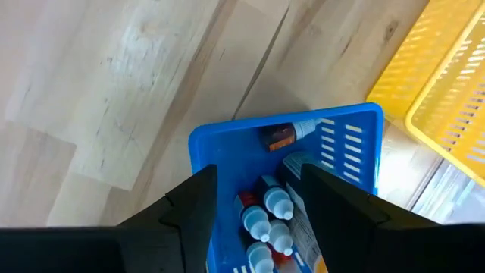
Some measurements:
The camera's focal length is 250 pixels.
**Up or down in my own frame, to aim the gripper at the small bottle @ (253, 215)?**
down

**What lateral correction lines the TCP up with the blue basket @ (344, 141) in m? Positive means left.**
-0.062

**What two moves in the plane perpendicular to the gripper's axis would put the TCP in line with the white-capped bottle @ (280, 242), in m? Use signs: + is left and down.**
(-0.017, +0.070)

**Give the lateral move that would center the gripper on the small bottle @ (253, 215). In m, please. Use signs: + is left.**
+0.002

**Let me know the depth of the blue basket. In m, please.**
0.173

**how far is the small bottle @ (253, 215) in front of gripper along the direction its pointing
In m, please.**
0.043

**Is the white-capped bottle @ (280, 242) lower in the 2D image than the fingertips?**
yes

